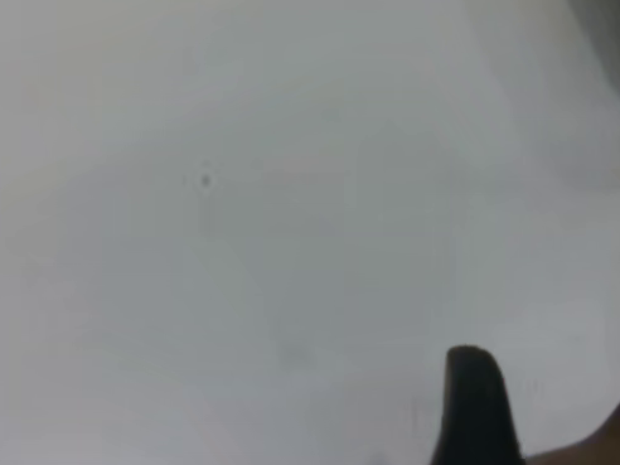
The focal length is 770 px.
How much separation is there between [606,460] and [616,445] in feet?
0.035

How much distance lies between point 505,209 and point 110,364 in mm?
274

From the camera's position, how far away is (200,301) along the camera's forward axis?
510mm

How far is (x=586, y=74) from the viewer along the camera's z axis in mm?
503

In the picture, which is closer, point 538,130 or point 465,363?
point 465,363

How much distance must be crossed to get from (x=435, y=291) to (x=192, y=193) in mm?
178

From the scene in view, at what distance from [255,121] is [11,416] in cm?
24.9

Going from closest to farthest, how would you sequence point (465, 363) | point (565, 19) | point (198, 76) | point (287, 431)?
point (465, 363)
point (287, 431)
point (565, 19)
point (198, 76)

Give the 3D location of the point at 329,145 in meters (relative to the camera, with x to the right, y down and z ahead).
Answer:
(0.013, -0.059, 0.522)

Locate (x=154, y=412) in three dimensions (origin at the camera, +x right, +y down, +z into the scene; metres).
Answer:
(-0.098, 0.114, 0.497)

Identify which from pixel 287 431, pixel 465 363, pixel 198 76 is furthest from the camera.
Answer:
pixel 198 76

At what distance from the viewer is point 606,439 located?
17.53 inches

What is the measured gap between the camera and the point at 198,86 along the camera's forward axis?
0.550 metres

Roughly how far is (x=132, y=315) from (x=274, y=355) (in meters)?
0.099

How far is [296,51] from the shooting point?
1.786ft

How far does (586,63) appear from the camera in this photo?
19.87 inches

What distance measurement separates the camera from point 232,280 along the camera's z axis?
510 millimetres

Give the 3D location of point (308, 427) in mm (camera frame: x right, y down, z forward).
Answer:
(-1, 120, 477)

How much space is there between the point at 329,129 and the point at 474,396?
429 mm

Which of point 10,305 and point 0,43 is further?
point 0,43

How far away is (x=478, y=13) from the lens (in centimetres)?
52.8

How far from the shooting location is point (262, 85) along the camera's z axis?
0.542m

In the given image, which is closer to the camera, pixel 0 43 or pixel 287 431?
pixel 287 431
